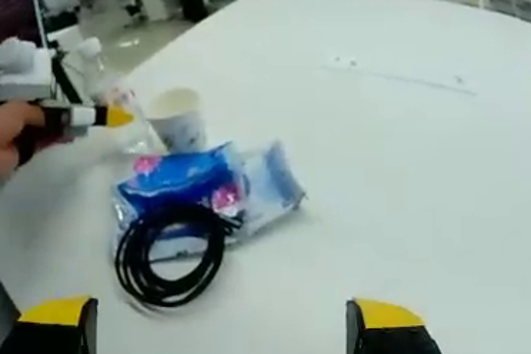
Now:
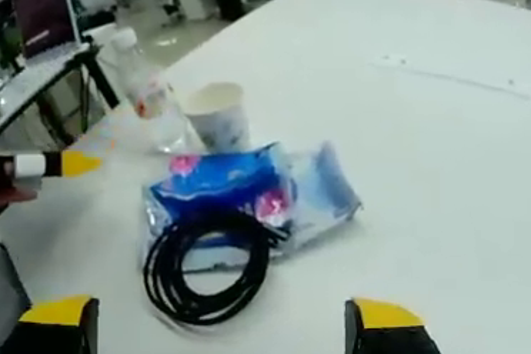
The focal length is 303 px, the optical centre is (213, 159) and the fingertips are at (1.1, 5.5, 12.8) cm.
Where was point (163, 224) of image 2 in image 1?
[130, 219]
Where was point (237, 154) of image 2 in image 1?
[195, 154]
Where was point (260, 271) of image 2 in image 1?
[217, 257]
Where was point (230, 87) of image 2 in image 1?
[187, 93]
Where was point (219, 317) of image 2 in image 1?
[181, 300]
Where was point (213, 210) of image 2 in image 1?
[174, 204]
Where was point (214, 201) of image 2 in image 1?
[175, 197]
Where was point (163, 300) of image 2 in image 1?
[133, 286]
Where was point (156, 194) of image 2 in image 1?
[122, 192]
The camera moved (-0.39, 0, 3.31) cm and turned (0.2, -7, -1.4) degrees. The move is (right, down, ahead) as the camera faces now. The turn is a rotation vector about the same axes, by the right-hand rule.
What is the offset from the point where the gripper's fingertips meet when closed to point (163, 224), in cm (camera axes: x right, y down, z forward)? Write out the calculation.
In image 1: (130, 219)
Lens distortion: small
Corrected for the turn = (130, 219) rotated by (-0.2, 7, 1.4) degrees = (167, 217)
Disparity in y = 217 - 224 = -7 px, too small to triangulate
Depth by eye ≈ 29.1 cm
Right of the camera ≈ -5.0 cm
Down from the camera ≈ 6.5 cm
From the fingertips = (right, down, depth) - fingertips = (-5.0, 6.5, 29.1) - (1.1, 5.5, 12.8) = (-6.1, 1.0, 16.3) cm
Would closing now pinch that exact spot? no
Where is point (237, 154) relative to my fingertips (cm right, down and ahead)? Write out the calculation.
In image 1: (195, 154)
Lens distortion: small
Corrected for the turn = (195, 154) rotated by (-0.2, 7, 1.4) degrees = (232, 155)
Disparity in x = 232 - 237 = -5 px, too small to triangulate
Depth by eye ≈ 33.8 cm
Right of the camera = (x - centre x) × depth / focal length = (237 - 213) × 33.8 / 303 = 2.7 cm
Down from the camera = (y - centre y) × depth / focal length = (154 - 159) × 33.8 / 303 = -0.6 cm
From the fingertips = (right, down, depth) - fingertips = (2.7, -0.6, 33.8) - (1.1, 5.5, 12.8) = (1.6, -6.1, 21.0) cm
Would closing now pinch that exact spot? no
